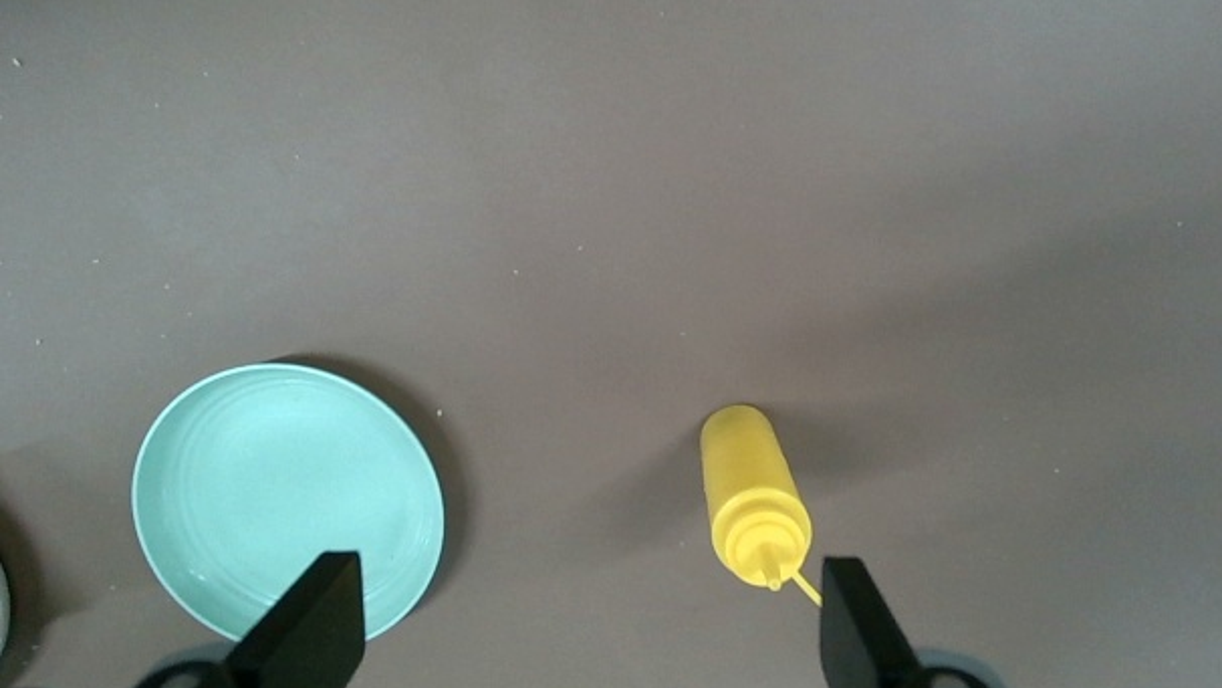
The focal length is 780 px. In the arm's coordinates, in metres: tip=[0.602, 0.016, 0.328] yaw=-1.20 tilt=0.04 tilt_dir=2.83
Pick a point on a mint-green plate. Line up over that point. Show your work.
Mint-green plate: pixel (275, 467)
Where the gripper would land: (641, 307)
Error right in the image ≈ -0.241 m
Error up in the image ≈ -0.104 m
Image right, in the arm's axes = (cos(yaw), sin(yaw)) = (cos(-1.20), sin(-1.20)) = (0.362, -0.932)
Image up, in the arm's axes = (-sin(yaw), cos(yaw)) = (0.932, 0.362)
Move = error right × image right + error up × image up = -0.241 × (0.362, -0.932) + (-0.104) × (0.932, 0.362) = (-0.184, 0.187) m
Target = tip + move = (0.602, 0.016) + (-0.184, 0.187) = (0.418, 0.203) m
Distance to move = √((-0.184)² + 0.187²) = 0.262 m
Lined up already (within 0.02 m)? 0.262 ≥ 0.02, so no
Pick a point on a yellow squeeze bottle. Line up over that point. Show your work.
Yellow squeeze bottle: pixel (759, 519)
Where the gripper would land: (641, 307)
Error right in the image ≈ 0.057 m
Error up in the image ≈ -0.075 m
Image right, in the arm's axes = (cos(yaw), sin(yaw)) = (cos(-1.20), sin(-1.20)) = (0.362, -0.932)
Image up, in the arm's axes = (-sin(yaw), cos(yaw)) = (0.932, 0.362)
Move = error right × image right + error up × image up = 0.057 × (0.362, -0.932) + (-0.075) × (0.932, 0.362) = (-0.049, -0.080) m
Target = tip + move = (0.602, 0.016) + (-0.049, -0.080) = (0.553, -0.064) m
Distance to move = √((-0.049)² + (-0.080)²) = 0.094 m
Lined up already (within 0.02 m)? 0.094 ≥ 0.02, so no
